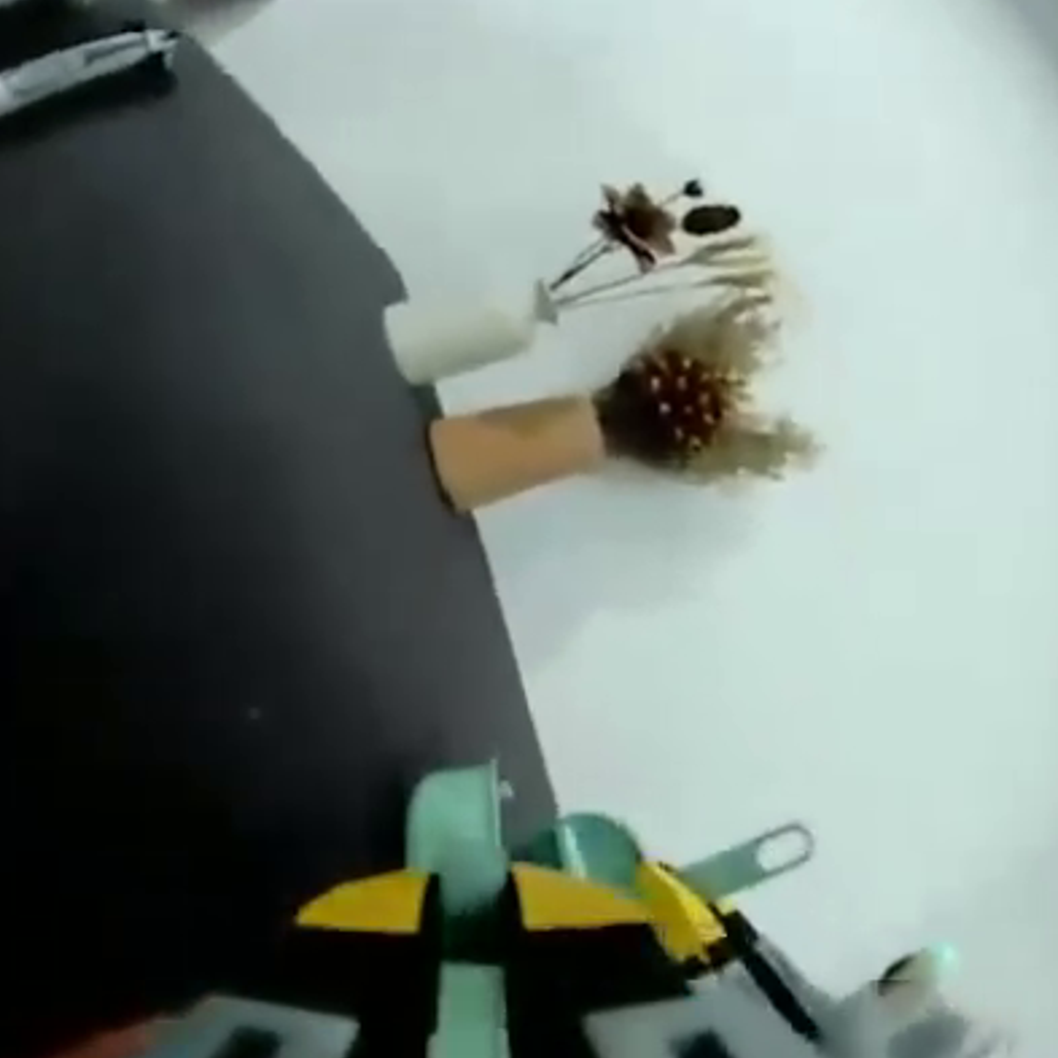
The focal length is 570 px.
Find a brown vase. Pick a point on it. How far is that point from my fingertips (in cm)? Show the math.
Where the fingertips would meet: pixel (463, 817), depth ≈ 12.4 cm
Brown vase: pixel (491, 456), depth ≈ 44.9 cm
Ahead = object depth - fingertip depth = 44.9 - 12.4 = 32.5 cm
Right of the fingertips ≈ 1.6 cm
Down from the fingertips ≈ -16.6 cm
Straight-line distance = √(ahead² + right² + down²) = √(32.5² + 1.6² + (-16.6)²) = 36.5 cm
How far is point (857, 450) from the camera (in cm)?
53.5
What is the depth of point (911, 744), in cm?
59.7
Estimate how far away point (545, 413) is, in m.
0.446
